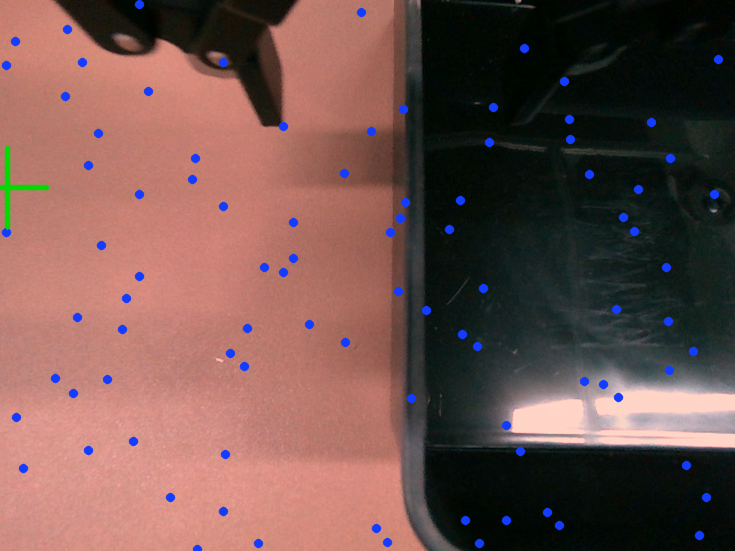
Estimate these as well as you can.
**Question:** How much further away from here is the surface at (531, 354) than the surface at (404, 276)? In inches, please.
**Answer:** 3.8 in.

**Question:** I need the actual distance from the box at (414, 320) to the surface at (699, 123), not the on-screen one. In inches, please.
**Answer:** 9.2 in.

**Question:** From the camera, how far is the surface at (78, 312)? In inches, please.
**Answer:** 7.2 in.

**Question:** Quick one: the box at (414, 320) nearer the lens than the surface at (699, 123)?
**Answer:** Yes.

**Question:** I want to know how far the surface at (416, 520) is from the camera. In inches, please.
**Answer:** 2.9 in.

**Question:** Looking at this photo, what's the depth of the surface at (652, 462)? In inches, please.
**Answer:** 6.7 in.

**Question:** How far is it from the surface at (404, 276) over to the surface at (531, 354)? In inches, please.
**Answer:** 4.8 in.

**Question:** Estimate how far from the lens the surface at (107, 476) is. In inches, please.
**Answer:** 6.5 in.

